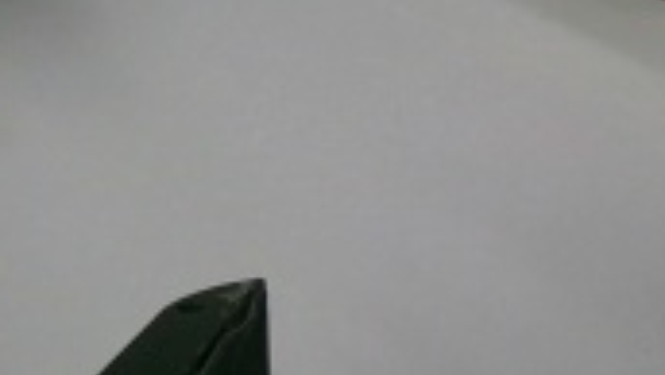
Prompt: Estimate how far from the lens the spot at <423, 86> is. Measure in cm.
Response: approx. 25.5cm

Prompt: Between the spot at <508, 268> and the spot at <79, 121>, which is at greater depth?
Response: the spot at <79, 121>

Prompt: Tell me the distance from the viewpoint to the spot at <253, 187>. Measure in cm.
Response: approx. 24.8cm

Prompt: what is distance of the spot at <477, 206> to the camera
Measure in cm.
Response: approx. 21.6cm

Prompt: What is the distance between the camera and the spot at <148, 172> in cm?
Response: approx. 26.8cm

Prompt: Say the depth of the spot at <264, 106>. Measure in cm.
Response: approx. 27.2cm

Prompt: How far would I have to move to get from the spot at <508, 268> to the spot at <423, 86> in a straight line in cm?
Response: approx. 7.6cm

